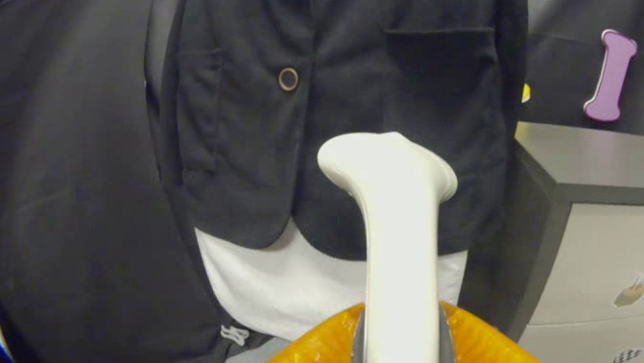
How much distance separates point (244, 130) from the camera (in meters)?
0.304

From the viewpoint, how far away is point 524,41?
0.830ft

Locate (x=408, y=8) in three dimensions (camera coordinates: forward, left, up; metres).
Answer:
(0.231, -0.066, 0.181)

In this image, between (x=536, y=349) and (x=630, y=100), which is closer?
(x=536, y=349)

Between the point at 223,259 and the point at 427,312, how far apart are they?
0.321 metres

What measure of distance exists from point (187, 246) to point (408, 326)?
1258 millimetres

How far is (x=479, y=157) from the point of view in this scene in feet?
0.820

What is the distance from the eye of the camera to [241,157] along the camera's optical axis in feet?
1.026

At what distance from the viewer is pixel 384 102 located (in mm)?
261

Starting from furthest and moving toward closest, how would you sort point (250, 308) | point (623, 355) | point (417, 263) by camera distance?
point (250, 308) → point (623, 355) → point (417, 263)

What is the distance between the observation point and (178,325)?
46.23 inches

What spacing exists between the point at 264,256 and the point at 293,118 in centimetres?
17.8

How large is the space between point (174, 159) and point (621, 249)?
0.484 m

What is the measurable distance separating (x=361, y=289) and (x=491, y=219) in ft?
0.525

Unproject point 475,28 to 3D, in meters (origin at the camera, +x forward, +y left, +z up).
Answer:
(0.217, -0.125, 0.159)

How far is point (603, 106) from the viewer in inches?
20.57

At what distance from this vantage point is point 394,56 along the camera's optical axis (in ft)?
0.805

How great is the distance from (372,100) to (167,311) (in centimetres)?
135.7

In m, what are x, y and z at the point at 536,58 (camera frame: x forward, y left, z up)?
(0.553, -0.488, 0.353)

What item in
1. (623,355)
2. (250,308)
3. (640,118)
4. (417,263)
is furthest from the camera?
(640,118)

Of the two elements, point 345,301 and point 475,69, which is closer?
point 475,69

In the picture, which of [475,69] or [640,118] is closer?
[475,69]

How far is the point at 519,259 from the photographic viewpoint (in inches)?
8.47
